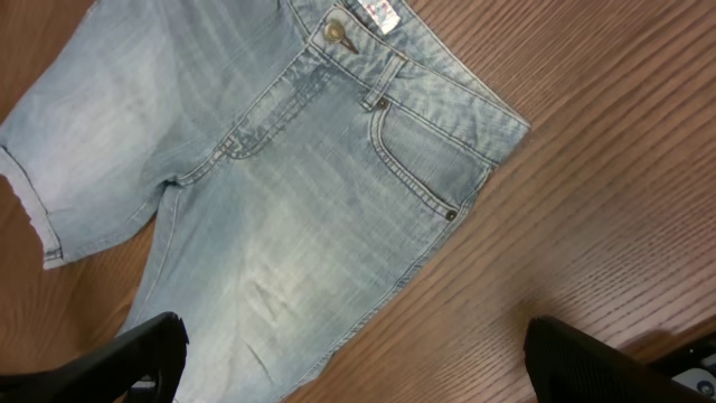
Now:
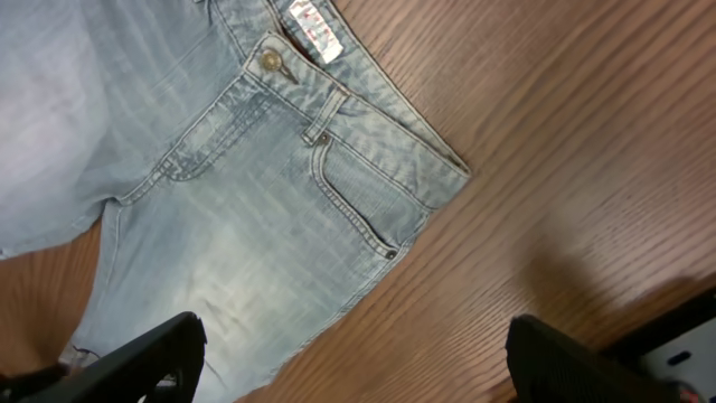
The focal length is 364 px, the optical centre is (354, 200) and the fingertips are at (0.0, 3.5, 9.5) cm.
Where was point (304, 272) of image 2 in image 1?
[360, 244]
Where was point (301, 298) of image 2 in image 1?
[355, 274]
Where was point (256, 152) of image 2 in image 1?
[316, 123]
